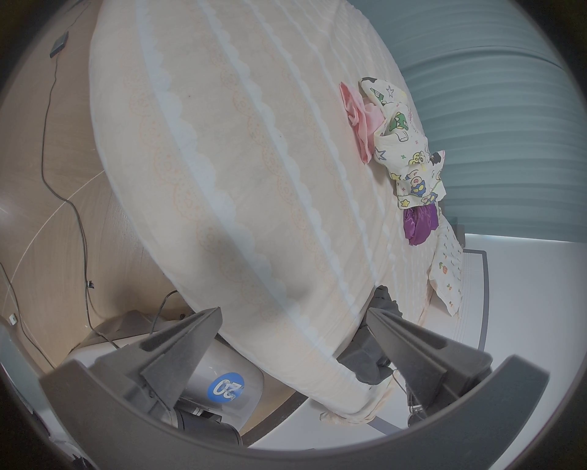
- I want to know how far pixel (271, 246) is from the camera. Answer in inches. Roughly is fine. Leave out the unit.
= 5
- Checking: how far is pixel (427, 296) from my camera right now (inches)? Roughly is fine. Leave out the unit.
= 31
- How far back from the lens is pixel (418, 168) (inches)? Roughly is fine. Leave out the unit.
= 10
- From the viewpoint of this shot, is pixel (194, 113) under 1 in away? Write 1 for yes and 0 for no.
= 0
